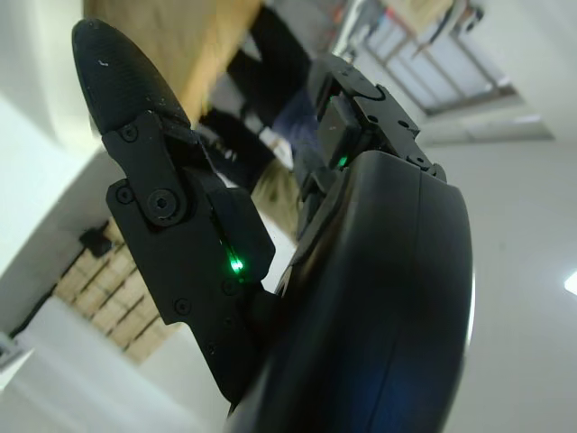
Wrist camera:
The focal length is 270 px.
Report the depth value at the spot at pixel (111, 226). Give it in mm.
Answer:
~2862 millimeters.
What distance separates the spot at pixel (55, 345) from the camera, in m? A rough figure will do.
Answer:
~3.22 meters.
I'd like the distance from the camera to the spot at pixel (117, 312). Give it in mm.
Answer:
~3121 millimeters.
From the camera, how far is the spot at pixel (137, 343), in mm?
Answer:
~3192 millimeters.
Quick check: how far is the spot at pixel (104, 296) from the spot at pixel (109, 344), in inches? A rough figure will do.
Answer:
~25 inches.
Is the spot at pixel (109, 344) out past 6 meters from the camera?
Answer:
No.
